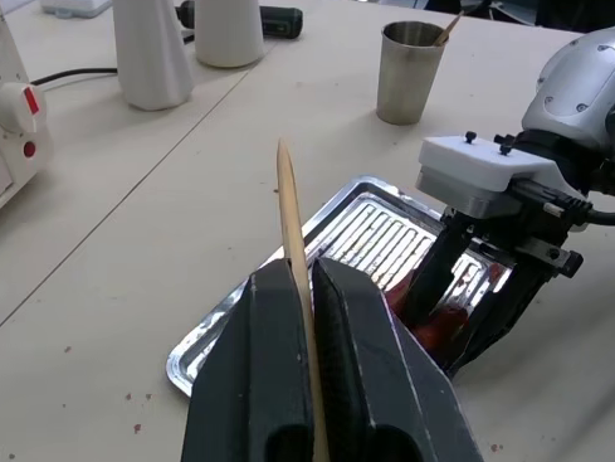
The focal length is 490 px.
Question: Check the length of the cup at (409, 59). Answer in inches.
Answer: Approx. 3.7 in

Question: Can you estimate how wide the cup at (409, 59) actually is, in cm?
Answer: Approx. 4.9 cm

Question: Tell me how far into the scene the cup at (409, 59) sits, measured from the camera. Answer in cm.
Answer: Approx. 43.3 cm

